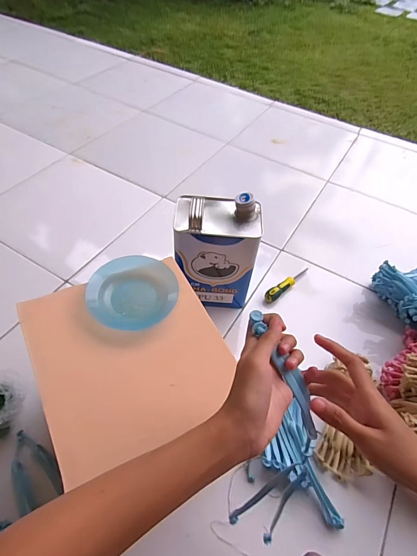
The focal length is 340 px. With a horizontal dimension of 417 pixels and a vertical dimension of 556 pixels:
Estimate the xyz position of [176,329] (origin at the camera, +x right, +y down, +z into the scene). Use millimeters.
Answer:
(-45, 72, 470)

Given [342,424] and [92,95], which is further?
[92,95]

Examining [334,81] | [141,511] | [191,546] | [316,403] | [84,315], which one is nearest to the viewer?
[141,511]

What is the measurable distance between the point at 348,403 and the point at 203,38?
8.657ft

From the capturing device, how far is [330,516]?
529mm

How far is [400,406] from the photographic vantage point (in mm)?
585

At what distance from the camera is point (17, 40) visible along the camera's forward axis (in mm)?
1625

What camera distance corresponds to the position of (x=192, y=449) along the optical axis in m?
0.26

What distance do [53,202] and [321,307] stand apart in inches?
36.18

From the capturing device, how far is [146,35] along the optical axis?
7.392 feet

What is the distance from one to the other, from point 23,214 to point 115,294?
30.46 inches

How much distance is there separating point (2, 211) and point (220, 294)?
750 millimetres

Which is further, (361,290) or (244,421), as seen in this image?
(361,290)

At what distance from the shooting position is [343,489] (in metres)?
0.57

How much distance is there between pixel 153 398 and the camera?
42.1 cm

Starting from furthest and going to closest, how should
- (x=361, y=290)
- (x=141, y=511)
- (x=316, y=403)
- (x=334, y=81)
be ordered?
(x=334, y=81) → (x=361, y=290) → (x=316, y=403) → (x=141, y=511)

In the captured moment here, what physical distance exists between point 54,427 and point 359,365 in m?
0.34

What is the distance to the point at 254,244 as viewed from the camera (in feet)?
2.08

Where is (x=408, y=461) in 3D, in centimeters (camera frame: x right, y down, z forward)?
(15.6, 14.3, 26.2)

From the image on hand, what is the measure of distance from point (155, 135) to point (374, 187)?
1163 millimetres

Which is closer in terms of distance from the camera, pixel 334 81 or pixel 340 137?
pixel 340 137

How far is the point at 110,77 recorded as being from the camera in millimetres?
1493

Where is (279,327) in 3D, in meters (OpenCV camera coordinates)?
(0.066, 0.046, 0.310)
